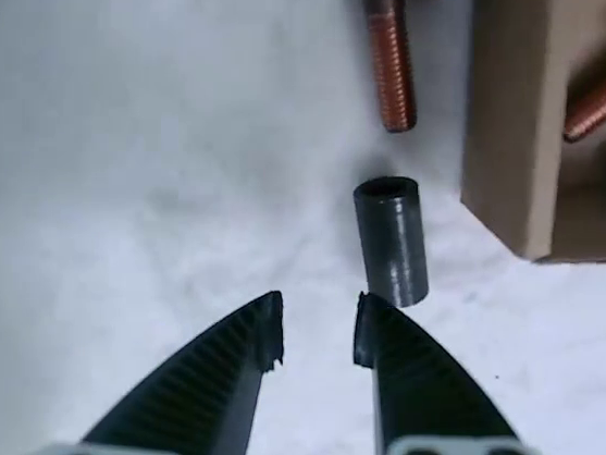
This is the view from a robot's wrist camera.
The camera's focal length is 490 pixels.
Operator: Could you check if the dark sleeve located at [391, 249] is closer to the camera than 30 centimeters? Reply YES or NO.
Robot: YES
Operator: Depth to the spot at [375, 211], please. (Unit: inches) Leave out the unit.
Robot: 5.5
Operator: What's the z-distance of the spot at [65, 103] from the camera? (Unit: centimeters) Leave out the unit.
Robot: 13.4
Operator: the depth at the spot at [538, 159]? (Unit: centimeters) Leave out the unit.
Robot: 11.1
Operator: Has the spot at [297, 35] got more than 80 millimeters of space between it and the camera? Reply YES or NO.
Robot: YES
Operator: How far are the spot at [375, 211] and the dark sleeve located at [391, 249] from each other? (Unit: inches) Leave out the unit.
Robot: 0.5
